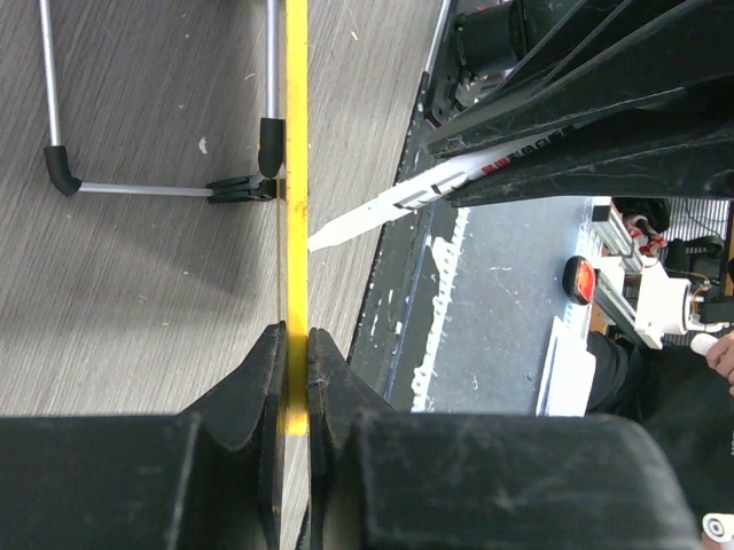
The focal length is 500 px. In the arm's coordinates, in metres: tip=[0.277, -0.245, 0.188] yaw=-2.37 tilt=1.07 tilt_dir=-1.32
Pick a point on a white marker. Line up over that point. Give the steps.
White marker: pixel (462, 169)
Where the gripper would land: (93, 308)
Offset right in the image ~ 0.044 m
Offset up in the image ~ 0.052 m
Image right, in the arm's axes = (cos(yaw), sin(yaw)) = (cos(-2.37), sin(-2.37)) = (-0.717, -0.697)
Image up, in the arm's axes = (-sin(yaw), cos(yaw)) = (0.697, -0.717)
Move = offset right * image right + offset up * image up = 0.044 * (-0.717, -0.697) + 0.052 * (0.697, -0.717) = (0.005, -0.068) m
New position = tip + move = (0.277, -0.245) + (0.005, -0.068) = (0.282, -0.313) m
Distance to move = sqrt(0.005**2 + (-0.068)**2) = 0.068 m
Lined up before moving (within 0.02 m)? 0.068 >= 0.02, so no
